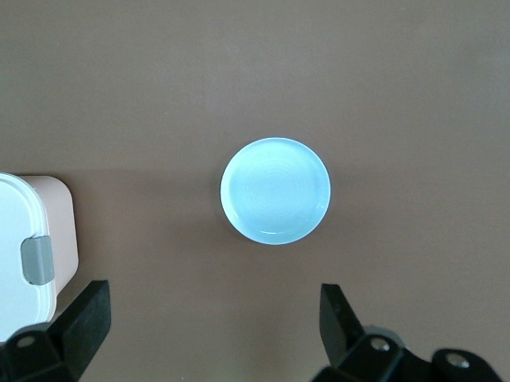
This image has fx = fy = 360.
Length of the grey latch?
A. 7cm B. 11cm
A
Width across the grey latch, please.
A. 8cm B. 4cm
B
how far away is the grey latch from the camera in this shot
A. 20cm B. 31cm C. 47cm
C
